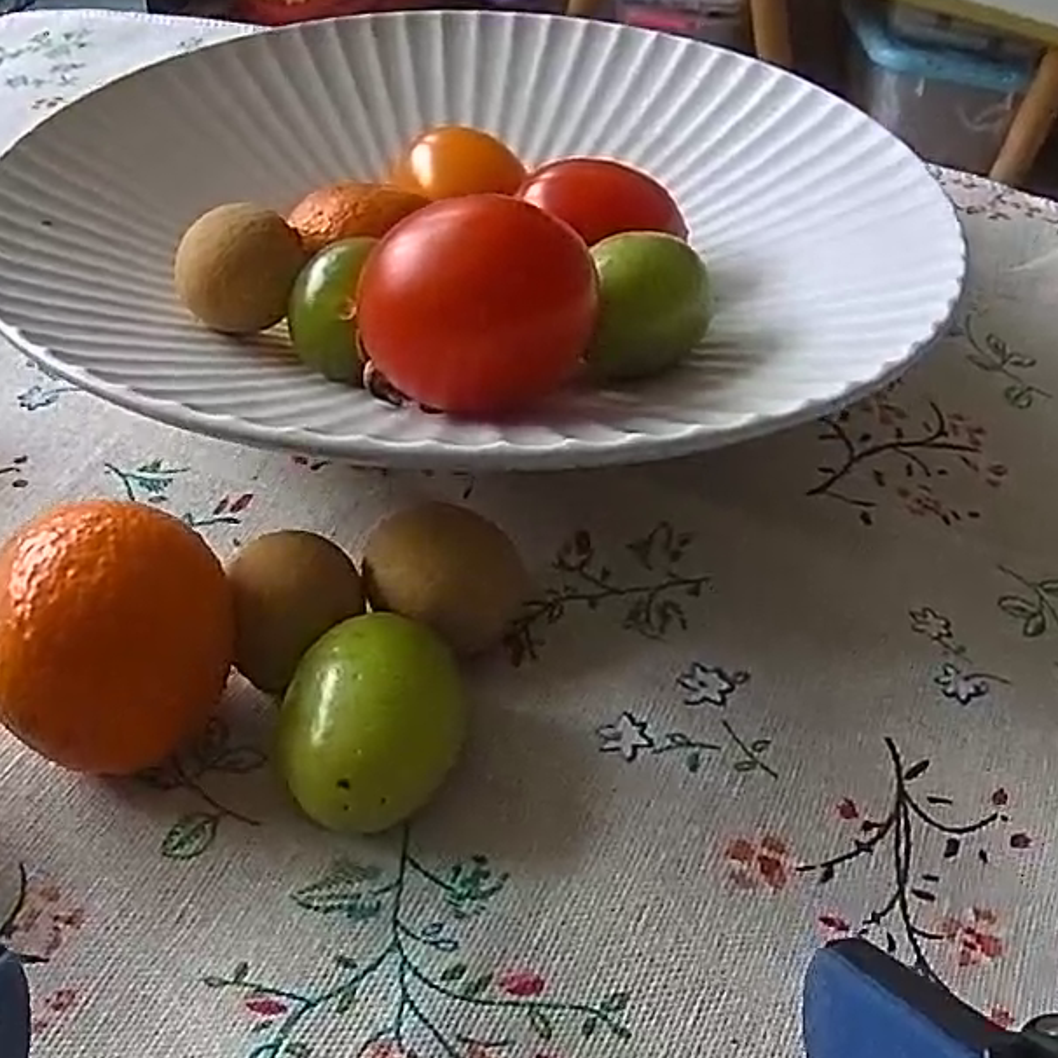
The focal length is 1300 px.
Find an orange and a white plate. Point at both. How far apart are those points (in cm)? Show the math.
Orange: pixel (109, 660), depth: about 17.7 cm
White plate: pixel (830, 203), depth: about 27.0 cm
Offset in the image plane: about 17.0 cm
Depth offset = 27.0 - 17.7 = 9.3 cm
Distance = sqrt(offset in the image plane^2 + depth offset^2) = sqrt(17.0^2 + 9.3^2) = 19.4 cm
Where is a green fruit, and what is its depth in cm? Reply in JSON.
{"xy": [370, 721], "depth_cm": 17.9}
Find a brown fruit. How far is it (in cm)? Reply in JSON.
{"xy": [292, 608], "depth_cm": 20.1}
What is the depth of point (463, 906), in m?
0.182
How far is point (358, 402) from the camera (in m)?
0.229
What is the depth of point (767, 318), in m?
0.249
